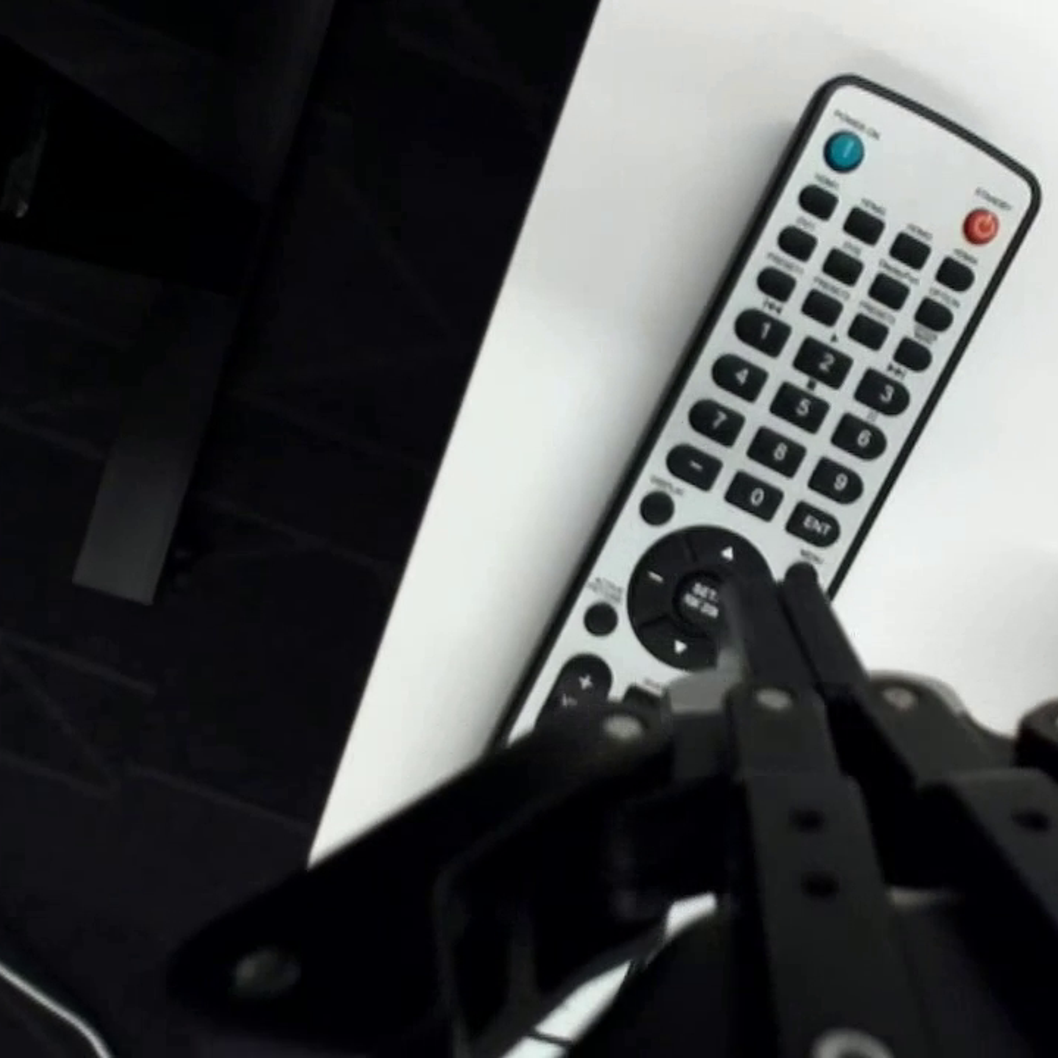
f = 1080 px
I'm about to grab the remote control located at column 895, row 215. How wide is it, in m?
0.050 meters

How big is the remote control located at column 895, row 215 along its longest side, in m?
0.130 meters

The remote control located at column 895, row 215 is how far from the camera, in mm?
219 millimeters

